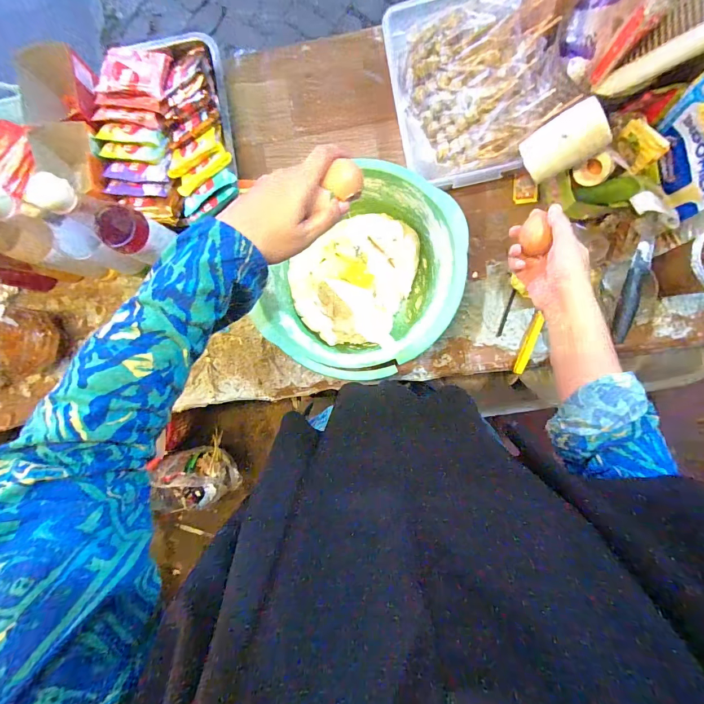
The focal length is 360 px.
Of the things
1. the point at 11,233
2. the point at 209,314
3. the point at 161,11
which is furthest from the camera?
the point at 161,11

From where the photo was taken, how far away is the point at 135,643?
19.3 centimetres

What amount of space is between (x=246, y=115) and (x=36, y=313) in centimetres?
47.0

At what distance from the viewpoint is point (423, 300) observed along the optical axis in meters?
0.573

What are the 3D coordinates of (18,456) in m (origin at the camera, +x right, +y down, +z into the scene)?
(-0.217, 0.068, 0.232)

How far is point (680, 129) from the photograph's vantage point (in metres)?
0.429

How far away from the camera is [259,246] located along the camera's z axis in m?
0.289

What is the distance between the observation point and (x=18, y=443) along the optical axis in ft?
0.765

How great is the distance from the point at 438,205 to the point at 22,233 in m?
0.554

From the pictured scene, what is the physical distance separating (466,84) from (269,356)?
523mm

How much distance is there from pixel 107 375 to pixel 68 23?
189.8 centimetres

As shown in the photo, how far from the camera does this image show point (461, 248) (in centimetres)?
47.8

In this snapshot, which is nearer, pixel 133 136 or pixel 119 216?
pixel 119 216

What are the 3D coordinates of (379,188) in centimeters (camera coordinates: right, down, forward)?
(3.9, -23.5, 51.1)

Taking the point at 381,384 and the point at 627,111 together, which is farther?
the point at 381,384

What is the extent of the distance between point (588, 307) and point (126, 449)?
435 mm

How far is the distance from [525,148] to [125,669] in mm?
605

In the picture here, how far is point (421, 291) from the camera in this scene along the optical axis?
0.576m

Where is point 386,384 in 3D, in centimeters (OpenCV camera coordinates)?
(6.7, 6.3, 69.1)

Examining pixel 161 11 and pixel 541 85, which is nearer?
pixel 541 85

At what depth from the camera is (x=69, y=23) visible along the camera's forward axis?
1.350 m

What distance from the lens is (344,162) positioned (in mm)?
309

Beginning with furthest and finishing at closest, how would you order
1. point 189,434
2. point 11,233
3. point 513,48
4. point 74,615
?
point 189,434, point 513,48, point 11,233, point 74,615
